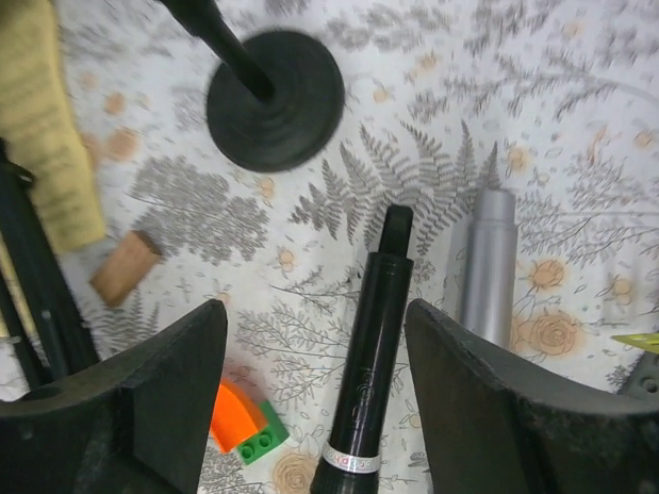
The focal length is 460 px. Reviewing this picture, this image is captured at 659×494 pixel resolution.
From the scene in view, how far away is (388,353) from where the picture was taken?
29.3 cm

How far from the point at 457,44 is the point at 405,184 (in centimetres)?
10.9

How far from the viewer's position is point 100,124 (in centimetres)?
40.1

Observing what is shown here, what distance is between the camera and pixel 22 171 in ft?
1.297

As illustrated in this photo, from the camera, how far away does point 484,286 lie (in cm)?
28.8

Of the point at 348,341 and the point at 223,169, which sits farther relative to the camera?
the point at 223,169

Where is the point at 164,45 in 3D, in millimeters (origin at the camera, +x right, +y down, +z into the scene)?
(-143, -174, 394)

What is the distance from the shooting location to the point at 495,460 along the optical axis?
0.075 meters

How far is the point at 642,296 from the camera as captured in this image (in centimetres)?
29.5

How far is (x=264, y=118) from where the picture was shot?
1.127 ft

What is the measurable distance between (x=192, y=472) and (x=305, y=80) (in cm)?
29.3

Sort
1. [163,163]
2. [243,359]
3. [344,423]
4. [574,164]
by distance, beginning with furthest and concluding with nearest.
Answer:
1. [163,163]
2. [243,359]
3. [574,164]
4. [344,423]

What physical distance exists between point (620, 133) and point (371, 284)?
0.192 metres

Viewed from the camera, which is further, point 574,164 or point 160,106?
point 160,106

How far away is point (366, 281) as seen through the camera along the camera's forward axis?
304 millimetres

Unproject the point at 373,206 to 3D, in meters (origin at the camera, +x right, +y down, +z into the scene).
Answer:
(0.032, -0.030, 0.340)

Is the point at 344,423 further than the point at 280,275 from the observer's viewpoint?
No

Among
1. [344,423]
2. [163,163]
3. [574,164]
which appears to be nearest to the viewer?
[344,423]

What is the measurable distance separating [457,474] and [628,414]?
2.45 inches

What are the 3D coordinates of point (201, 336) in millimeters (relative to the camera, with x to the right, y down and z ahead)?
(-33, 23, 118)

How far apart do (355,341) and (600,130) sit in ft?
0.706

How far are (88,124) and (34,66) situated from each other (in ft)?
0.278

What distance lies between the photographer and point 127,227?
38.5cm
